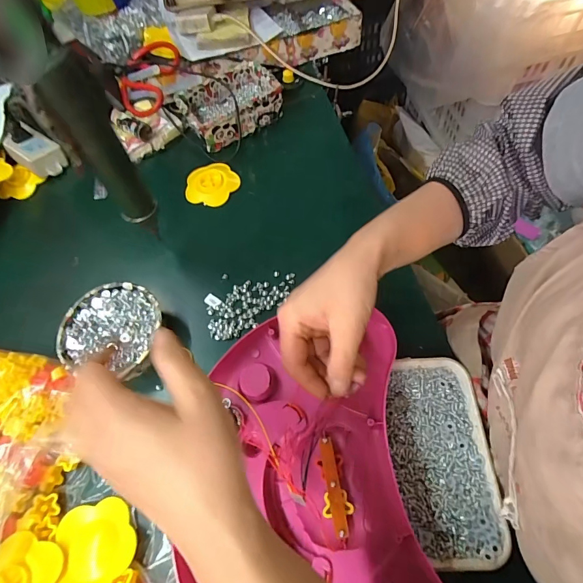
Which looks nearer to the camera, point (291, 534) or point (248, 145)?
point (291, 534)

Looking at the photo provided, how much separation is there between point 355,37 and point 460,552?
0.761 metres

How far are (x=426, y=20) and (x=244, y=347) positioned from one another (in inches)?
33.52

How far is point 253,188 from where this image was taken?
1.753 feet

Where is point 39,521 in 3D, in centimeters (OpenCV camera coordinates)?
(-24.5, 22.3, 35.3)

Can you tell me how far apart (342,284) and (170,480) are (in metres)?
0.177

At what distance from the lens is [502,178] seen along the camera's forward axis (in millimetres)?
315

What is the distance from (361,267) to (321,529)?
0.754 feet

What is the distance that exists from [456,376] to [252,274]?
0.862 ft

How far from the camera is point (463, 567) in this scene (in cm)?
29.9

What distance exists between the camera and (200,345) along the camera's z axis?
436mm

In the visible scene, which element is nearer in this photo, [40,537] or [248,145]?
[40,537]

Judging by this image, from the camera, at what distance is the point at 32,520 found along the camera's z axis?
35.5 cm

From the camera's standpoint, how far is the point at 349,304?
28.6cm

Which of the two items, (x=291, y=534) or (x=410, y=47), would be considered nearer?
(x=291, y=534)

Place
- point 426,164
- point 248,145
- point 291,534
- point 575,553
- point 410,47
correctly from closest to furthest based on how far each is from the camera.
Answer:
point 575,553
point 291,534
point 248,145
point 410,47
point 426,164

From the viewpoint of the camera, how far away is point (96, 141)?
33.4cm

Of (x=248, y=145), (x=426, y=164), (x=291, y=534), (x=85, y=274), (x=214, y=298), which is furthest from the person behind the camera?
(x=426, y=164)

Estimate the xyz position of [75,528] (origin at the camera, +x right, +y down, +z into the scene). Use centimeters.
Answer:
(-20.4, 22.4, 34.4)

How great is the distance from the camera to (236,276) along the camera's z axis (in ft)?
1.536

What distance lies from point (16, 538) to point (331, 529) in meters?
0.291

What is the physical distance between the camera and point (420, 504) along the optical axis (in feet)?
1.073

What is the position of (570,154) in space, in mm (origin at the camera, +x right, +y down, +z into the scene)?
(205, -101, 267)
